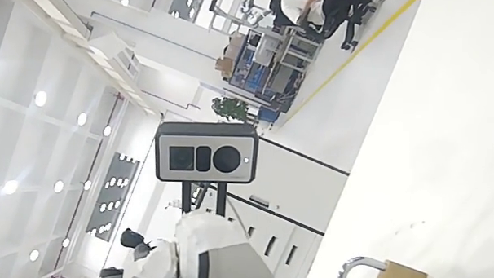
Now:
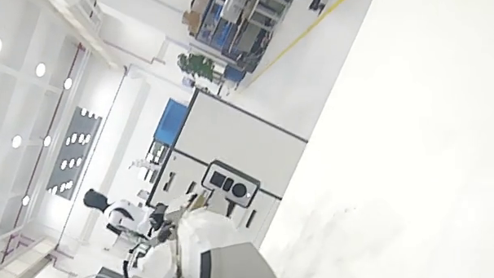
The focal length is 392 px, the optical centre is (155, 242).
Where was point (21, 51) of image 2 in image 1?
[64, 103]
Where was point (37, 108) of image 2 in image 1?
[78, 154]
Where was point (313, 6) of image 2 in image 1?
[345, 45]
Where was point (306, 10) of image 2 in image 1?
[337, 49]
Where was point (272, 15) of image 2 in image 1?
[304, 57]
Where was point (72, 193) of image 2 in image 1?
[110, 235]
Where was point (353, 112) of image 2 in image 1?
[401, 124]
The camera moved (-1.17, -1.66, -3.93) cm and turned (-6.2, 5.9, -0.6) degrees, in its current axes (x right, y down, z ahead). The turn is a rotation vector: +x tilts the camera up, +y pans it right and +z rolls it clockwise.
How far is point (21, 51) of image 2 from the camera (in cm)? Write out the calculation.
Match in image 1: (64, 103)
Lens distortion: small
Corrected for the turn = (64, 103) rotated by (6.2, -5.9, 0.6) degrees = (17, 47)
Parallax in x = 17 - 21 = -4 px, too small to triangulate
Estimated depth ≈ 522.5 cm
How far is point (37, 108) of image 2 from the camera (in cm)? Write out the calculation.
Match in image 1: (78, 154)
Lens distortion: small
Corrected for the turn = (78, 154) rotated by (6.2, -5.9, 0.6) degrees = (33, 104)
Parallax in x = 33 - 37 = -4 px, too small to triangulate
Estimated depth ≈ 603.7 cm
